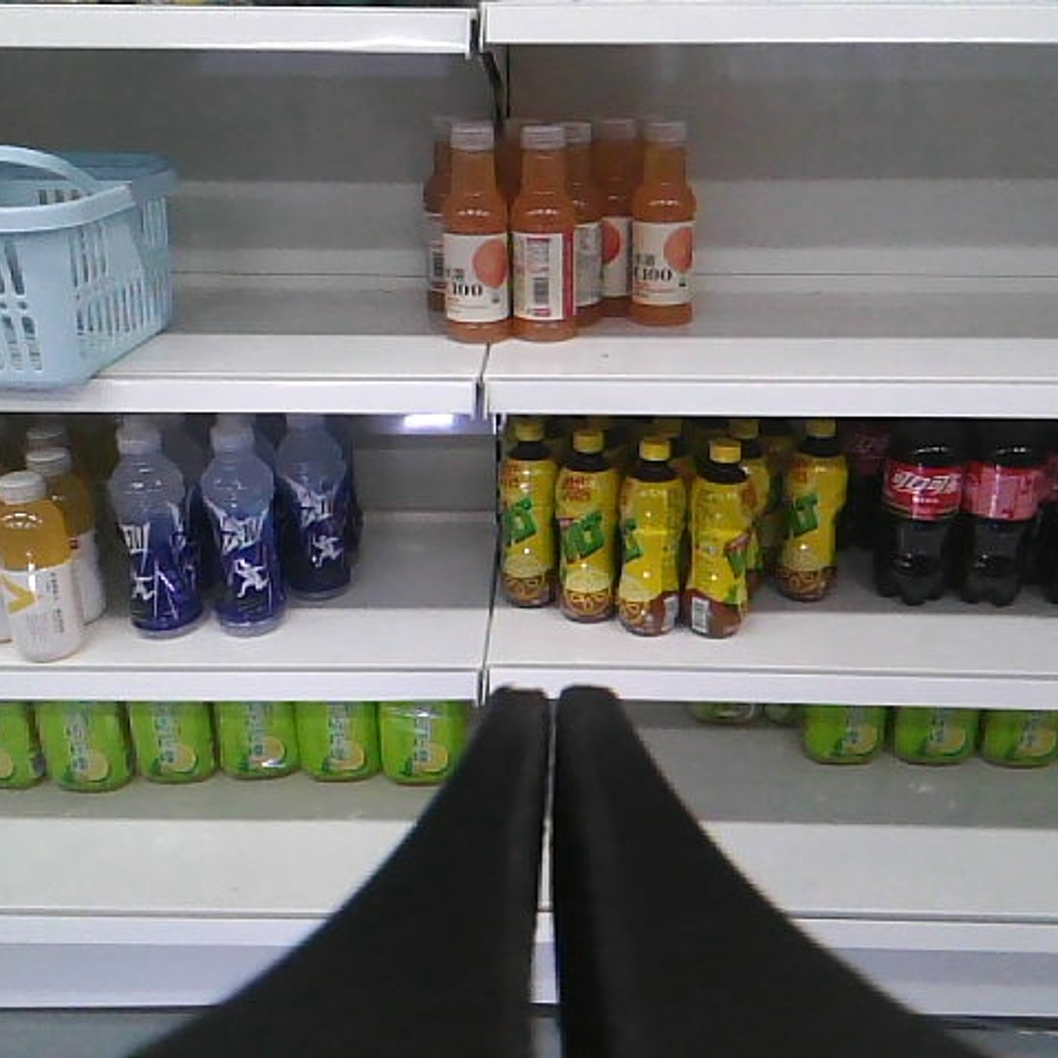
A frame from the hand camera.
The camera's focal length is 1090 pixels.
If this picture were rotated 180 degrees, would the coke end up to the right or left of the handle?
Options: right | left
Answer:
left
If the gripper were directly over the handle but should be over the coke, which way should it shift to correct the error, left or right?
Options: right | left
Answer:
right
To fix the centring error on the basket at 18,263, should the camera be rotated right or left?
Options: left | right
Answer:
left
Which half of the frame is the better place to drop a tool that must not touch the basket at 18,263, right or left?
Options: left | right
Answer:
right
